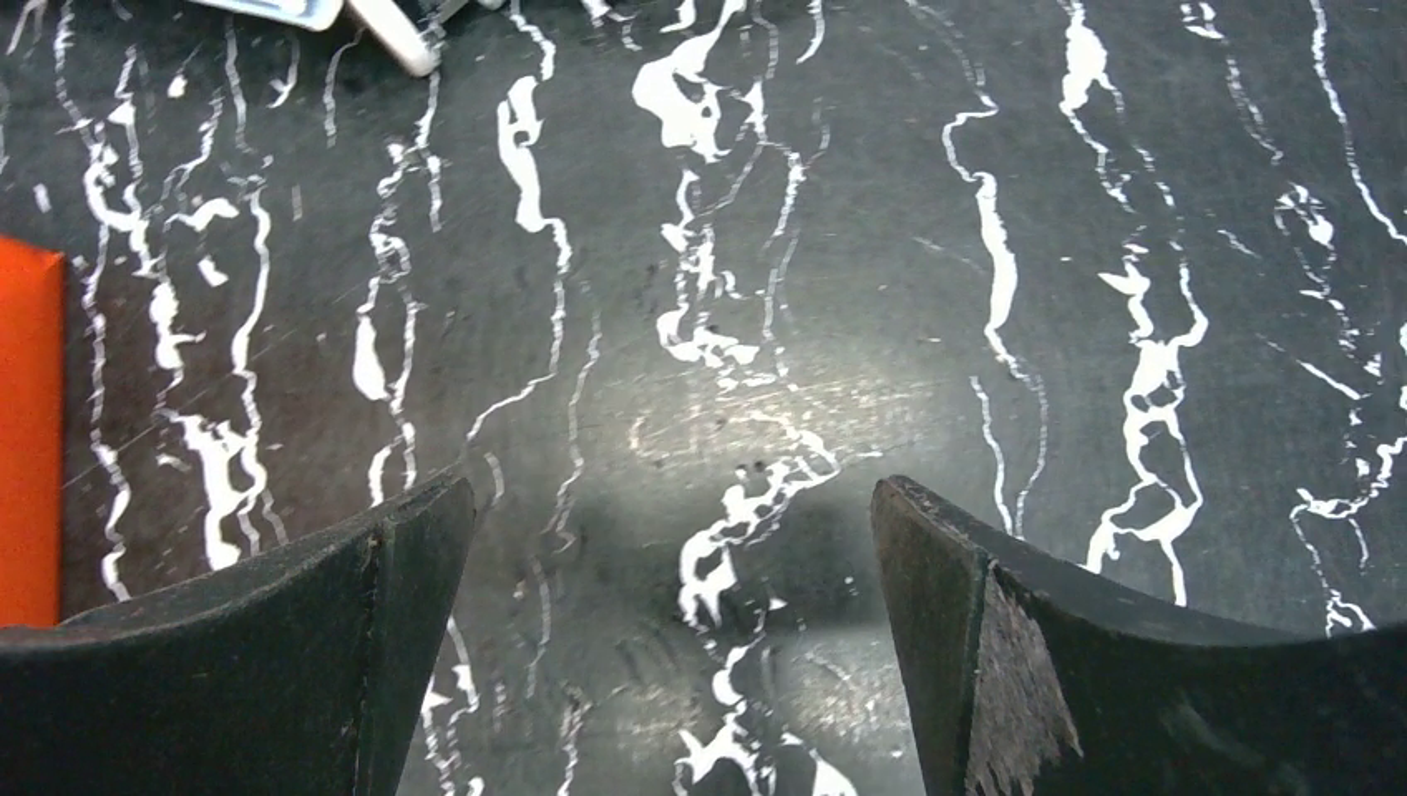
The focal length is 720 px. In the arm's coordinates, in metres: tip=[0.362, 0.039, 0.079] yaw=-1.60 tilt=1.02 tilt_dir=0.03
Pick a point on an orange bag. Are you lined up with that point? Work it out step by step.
Orange bag: at (25, 433)
Spot straight below the gripper: (699, 495)
Offset right in the picture ≈ -0.211 m
Offset up in the picture ≈ 0.021 m
Picture right, in the arm's axes = (cos(yaw), sin(yaw)) = (cos(-1.60), sin(-1.60)) = (-0.029, -1.000)
Picture up, in the arm's axes = (-sin(yaw), cos(yaw)) = (1.000, -0.029)
Move = offset right × picture right + offset up × picture up = -0.211 × (-0.029, -1.000) + 0.021 × (1.000, -0.029) = (0.027, 0.210) m
Goal = tip + move = (0.362, 0.039) + (0.027, 0.210) = (0.389, 0.249) m
Distance to move = √(0.027² + 0.210²) = 0.212 m
Lined up (within 0.02 m)? 0.212 ≥ 0.02, so no
